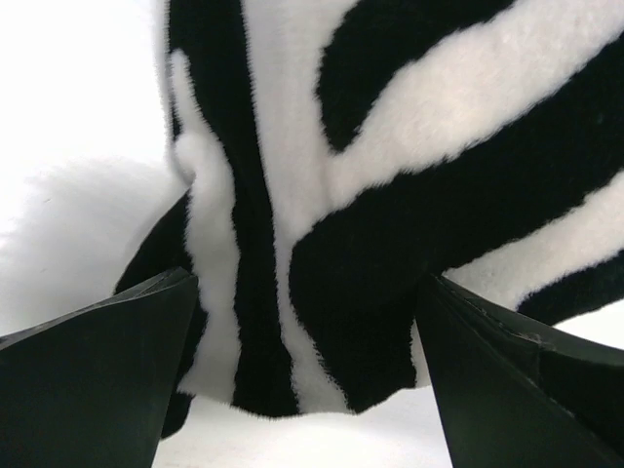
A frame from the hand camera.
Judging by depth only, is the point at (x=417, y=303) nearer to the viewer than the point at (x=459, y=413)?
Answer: No.
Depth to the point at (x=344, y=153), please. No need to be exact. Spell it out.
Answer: Fourteen centimetres.
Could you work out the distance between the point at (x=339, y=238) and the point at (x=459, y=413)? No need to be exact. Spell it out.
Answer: Seven centimetres.
